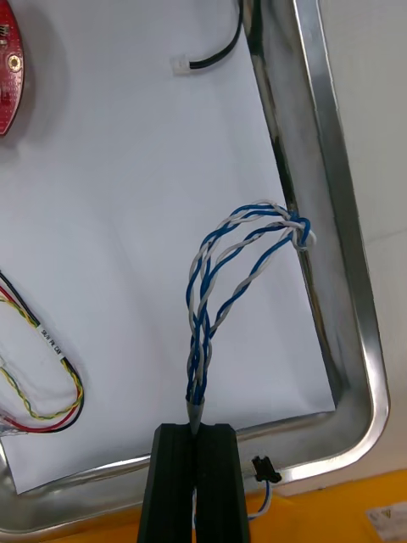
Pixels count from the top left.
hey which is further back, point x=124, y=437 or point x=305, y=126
point x=124, y=437

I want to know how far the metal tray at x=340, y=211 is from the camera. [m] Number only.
0.157

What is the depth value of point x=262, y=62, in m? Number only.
0.168

